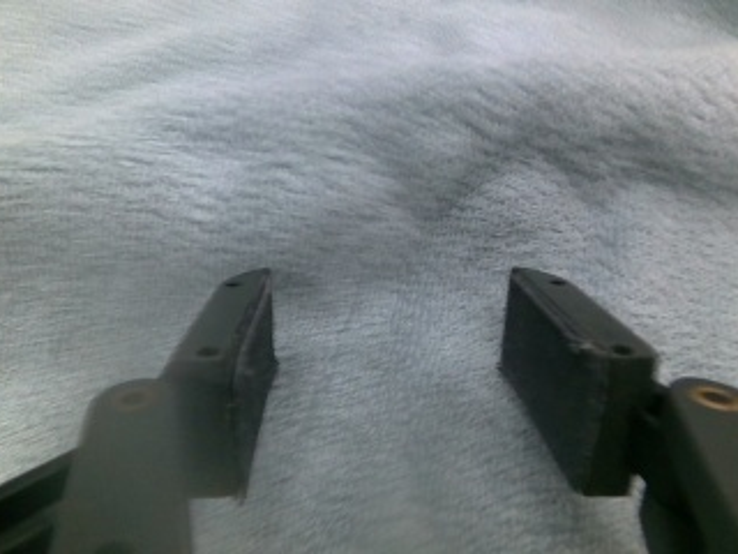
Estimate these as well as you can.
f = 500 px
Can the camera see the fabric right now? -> Yes.
